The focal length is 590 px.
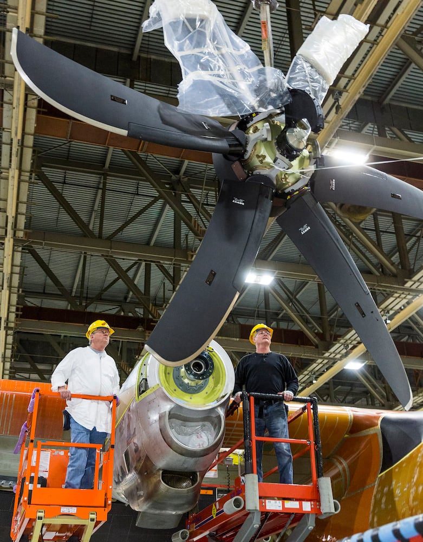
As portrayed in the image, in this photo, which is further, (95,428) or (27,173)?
(27,173)

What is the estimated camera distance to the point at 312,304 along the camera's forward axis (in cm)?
2445

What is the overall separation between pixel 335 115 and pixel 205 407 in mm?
6823

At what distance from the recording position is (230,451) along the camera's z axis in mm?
7527

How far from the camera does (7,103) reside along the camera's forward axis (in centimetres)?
1048

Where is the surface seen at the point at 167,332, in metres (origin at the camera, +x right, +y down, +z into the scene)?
(-0.37, 0.52, 5.02)

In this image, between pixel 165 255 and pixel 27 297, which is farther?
pixel 27 297

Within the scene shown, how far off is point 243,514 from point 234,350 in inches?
526

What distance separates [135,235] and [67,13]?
8.63 m

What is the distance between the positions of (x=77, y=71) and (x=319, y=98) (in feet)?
7.95

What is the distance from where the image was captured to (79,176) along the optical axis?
16906 mm

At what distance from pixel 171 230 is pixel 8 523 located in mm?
12097

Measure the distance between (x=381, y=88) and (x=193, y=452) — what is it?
1148 cm

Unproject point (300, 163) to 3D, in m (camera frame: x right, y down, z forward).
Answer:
(0.89, -1.08, 5.95)

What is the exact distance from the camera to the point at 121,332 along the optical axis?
1919 centimetres

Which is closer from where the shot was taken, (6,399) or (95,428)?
(95,428)

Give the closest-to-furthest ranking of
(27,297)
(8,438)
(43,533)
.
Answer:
1. (43,533)
2. (8,438)
3. (27,297)

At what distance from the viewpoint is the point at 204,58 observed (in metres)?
5.36

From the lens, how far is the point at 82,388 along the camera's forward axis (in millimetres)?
6578

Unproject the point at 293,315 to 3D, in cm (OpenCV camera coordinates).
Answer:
(257, 139, 1861)

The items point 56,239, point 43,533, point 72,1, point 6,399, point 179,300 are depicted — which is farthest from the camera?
point 56,239

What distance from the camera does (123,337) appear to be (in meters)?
19.1

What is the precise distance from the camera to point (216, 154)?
20.4 ft
